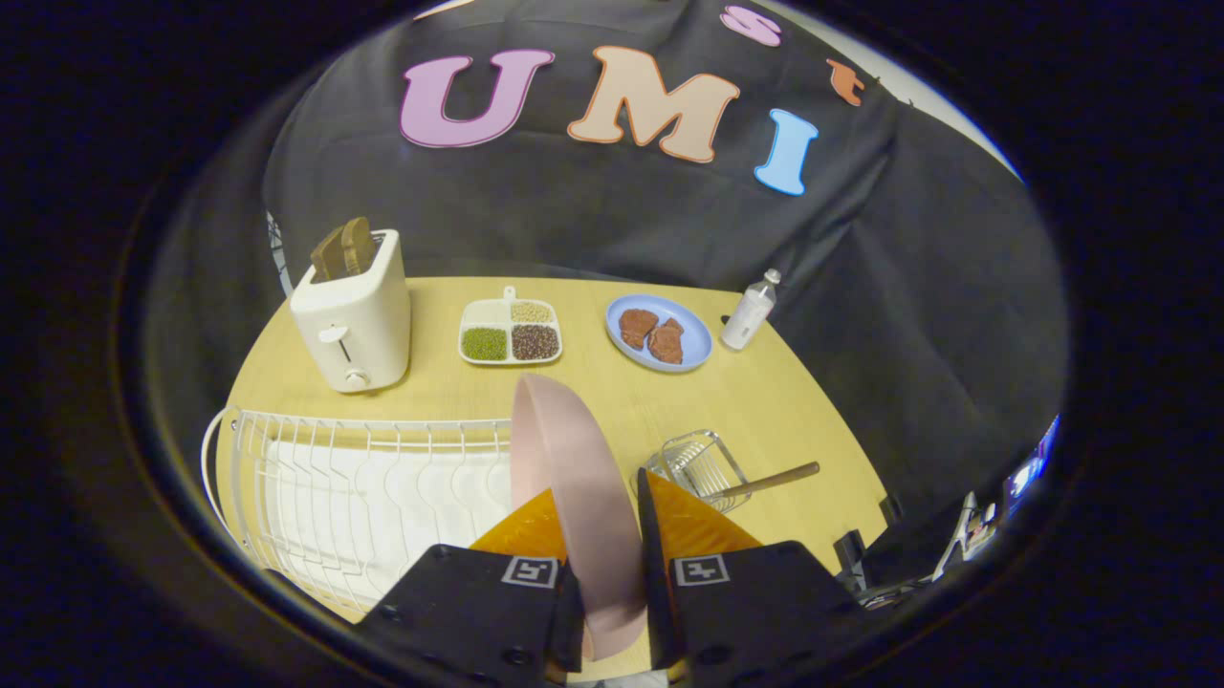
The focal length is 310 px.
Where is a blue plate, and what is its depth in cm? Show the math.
Location: (694, 340)
Endpoints: (608, 308), (707, 357)
Size in pixels = √((707 − 608)² + (357 − 308)²) = 110 px
Real size ≈ 22.0 cm
Distance from the camera = focal length × real size ÷ size in pixels = 310 × 22.0 ÷ 110 = 62.0 cm
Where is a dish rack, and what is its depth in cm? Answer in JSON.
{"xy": [376, 471], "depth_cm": 24.8}
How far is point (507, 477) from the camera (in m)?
0.301
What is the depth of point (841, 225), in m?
0.857
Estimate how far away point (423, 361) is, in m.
0.397
